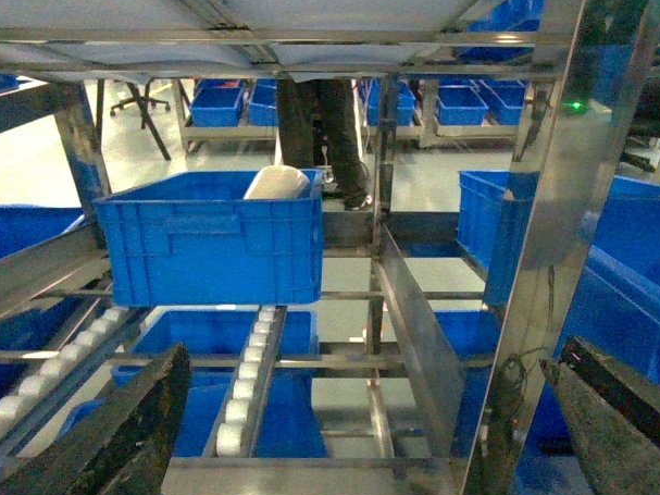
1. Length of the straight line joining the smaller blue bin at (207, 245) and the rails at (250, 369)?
About 0.202 m
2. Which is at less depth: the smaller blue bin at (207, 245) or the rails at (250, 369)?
The rails
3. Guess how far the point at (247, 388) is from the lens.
About 0.486 m
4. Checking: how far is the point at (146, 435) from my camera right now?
About 0.079 m
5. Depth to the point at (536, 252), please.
About 0.239 m
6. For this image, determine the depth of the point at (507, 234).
About 0.254 m
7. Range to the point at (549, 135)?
About 0.213 m
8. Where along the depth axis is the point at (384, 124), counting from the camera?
About 0.948 m
